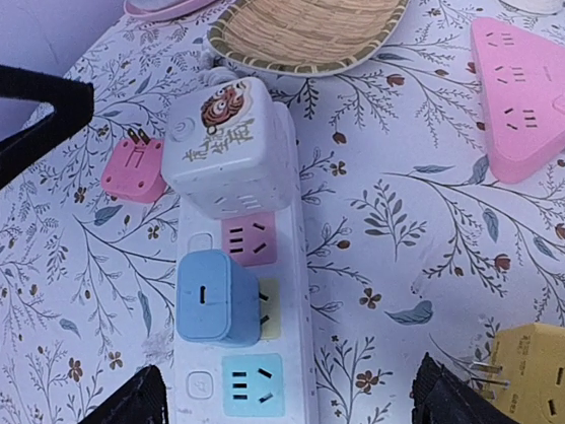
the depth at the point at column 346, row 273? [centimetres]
I'd estimate 20.9cm.
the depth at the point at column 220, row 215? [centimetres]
I'd estimate 20.0cm.
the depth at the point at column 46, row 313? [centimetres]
I'd estimate 25.3cm.
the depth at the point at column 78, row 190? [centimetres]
I'd estimate 30.1cm.
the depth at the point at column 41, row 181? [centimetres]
I'd estimate 32.7cm.
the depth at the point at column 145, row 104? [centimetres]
I'd estimate 32.5cm.
